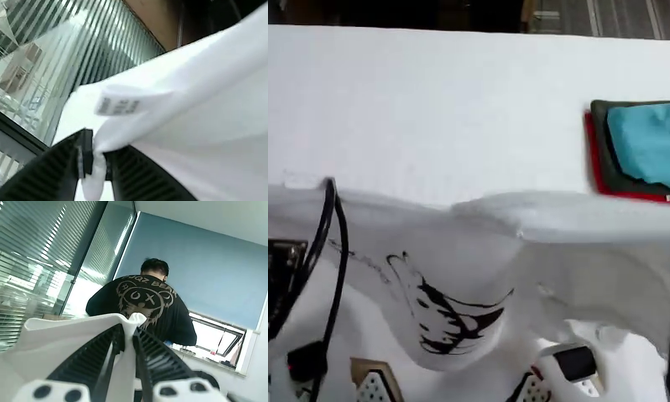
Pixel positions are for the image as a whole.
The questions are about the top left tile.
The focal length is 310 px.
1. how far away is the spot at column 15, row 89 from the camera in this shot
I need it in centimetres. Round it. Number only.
89
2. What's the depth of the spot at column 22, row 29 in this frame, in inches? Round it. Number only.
38
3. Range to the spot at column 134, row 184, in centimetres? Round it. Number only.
10
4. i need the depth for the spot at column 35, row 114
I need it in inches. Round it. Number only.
36
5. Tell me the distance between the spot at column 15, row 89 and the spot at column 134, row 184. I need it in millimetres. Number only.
869
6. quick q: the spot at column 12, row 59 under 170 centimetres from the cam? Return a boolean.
True
